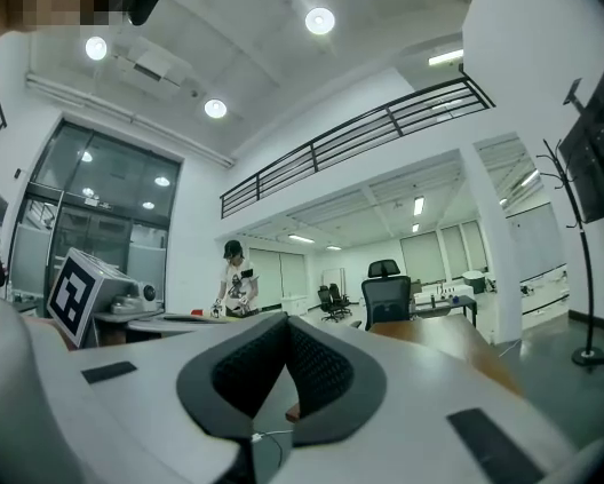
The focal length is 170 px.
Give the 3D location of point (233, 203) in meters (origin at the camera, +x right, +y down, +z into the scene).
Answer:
(-1.845, -1.048, 4.399)

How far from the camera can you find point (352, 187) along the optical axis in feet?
8.14

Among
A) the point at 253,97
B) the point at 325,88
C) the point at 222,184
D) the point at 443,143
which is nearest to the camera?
the point at 443,143

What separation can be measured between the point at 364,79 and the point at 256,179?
333.0 centimetres

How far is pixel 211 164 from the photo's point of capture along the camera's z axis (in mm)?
4605

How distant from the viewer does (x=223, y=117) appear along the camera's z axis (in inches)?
154.00

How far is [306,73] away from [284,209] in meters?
3.32

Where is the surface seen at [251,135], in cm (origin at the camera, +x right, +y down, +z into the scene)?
(-138.1, -292.6, 413.6)

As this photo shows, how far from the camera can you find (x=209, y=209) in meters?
4.45

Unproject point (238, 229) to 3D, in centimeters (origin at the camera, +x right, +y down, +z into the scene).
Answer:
(-149.5, -28.9, 390.1)

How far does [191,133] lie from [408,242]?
8346 mm

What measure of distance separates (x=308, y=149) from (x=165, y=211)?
381.7cm

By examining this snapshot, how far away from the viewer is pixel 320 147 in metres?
2.91

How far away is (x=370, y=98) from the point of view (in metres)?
2.58

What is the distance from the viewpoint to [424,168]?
96.40 inches

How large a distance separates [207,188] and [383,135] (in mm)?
4584

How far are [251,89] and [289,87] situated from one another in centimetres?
98.1

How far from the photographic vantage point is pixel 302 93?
10.622ft

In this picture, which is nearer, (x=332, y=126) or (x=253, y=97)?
(x=332, y=126)

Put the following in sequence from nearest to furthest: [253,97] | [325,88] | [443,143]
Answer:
[443,143] → [325,88] → [253,97]

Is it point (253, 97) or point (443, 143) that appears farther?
point (253, 97)

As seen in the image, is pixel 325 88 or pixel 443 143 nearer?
pixel 443 143

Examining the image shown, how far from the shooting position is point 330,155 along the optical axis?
2871 mm
